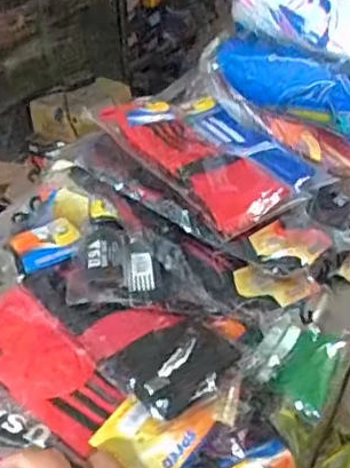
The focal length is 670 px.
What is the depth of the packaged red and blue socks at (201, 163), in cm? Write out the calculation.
Edge pixels: (136, 99), (279, 213)
Real size ≈ 19.0 cm
Size in pixels = sqrt((279 - 136)^2 + (213 - 99)^2) = 183 px
Distance = focal length * real size / size in pixels = 670 * 19.0 / 183 = 69.6 cm
